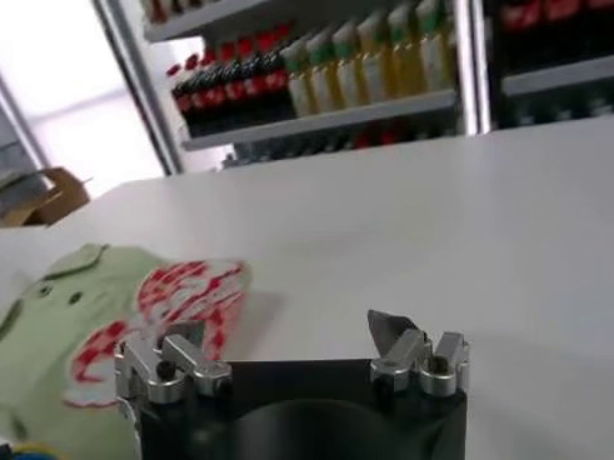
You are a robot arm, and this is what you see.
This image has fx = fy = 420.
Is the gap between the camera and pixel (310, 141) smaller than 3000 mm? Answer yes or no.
yes
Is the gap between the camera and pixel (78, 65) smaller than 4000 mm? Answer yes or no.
yes
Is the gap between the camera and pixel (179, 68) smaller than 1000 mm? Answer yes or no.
no
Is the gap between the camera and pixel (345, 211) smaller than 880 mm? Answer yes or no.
yes
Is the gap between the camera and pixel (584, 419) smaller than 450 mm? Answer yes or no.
yes
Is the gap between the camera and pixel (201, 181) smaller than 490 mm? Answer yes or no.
no
